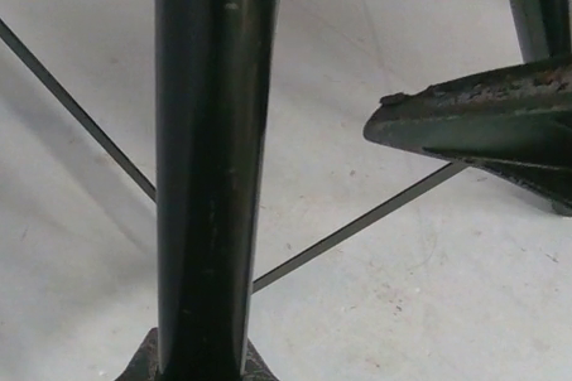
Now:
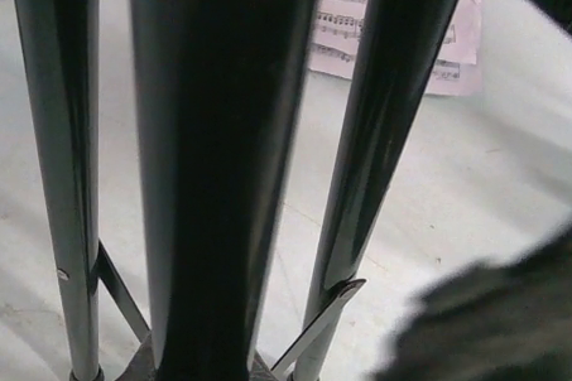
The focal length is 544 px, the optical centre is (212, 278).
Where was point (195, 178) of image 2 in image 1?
moved
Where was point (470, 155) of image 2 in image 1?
out of view
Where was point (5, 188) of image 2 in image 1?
[117, 32]
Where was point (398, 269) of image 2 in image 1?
hidden
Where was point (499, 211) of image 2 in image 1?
out of view
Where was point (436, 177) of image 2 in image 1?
out of view
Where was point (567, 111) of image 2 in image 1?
out of view
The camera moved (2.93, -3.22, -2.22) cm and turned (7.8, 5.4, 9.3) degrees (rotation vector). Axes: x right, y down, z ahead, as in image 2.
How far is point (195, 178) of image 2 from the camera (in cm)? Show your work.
Match in image 1: it moved, so can't triangulate
Depth by eye ≈ 5.5 cm
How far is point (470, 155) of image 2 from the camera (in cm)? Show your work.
Match in image 1: out of view, so can't triangulate
Depth by eye ≈ 40.8 cm
